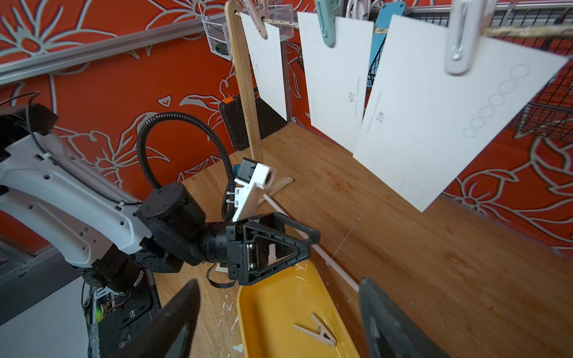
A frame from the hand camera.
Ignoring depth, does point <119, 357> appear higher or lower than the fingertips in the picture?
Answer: lower
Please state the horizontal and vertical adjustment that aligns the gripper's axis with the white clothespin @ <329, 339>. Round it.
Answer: right 0.09 metres, then down 0.33 metres
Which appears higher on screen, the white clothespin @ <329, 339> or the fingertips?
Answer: the fingertips
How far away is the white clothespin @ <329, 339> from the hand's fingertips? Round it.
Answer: 0.36 metres
